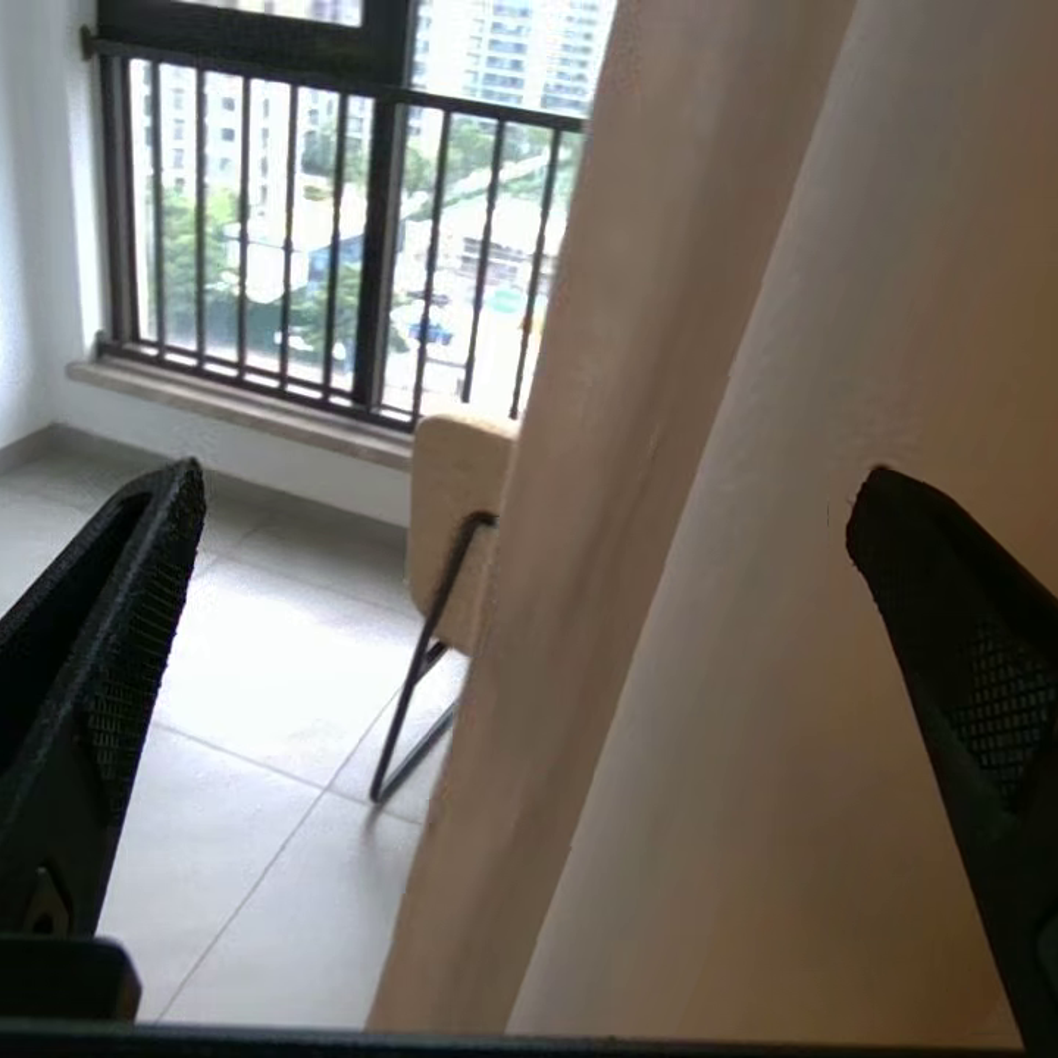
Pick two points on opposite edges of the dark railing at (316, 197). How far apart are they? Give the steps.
Physical size ~ 81.9 cm
Edge pixels: (282, 398), (338, 77)
Size in the image = sqrt((338 - 282)**2 + (398 - 77)**2) = 326 px
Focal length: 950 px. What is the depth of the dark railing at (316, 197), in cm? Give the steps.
Depth = focal length * physical size / size in the image = 950 * 81.9 / 326 = 238.7 cm
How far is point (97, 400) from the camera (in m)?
2.665
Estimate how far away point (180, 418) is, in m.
2.603
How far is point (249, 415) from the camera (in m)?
2.511
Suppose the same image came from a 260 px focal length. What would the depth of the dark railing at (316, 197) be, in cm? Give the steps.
Depth = focal length * physical size / size in the image = 260 * 81.9 / 326 = 65.3 cm
